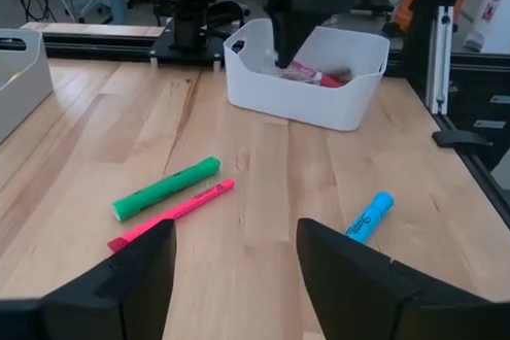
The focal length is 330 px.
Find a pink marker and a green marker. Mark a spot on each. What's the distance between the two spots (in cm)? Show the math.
Pink marker: at (181, 209), depth ≈ 31.3 cm
Green marker: at (157, 192), depth ≈ 32.2 cm
Difference across the image ≈ 2.9 cm
Depth difference = 32.2 − 31.3 = 0.9 cm
Total distance = √(difference across the image² + depth difference²) = √(2.9² + 0.9²) = 3.0 cm
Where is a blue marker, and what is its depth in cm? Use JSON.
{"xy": [361, 231], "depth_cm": 28.3}
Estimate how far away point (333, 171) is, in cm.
36.5
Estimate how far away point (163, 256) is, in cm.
8.6
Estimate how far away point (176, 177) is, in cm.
33.5
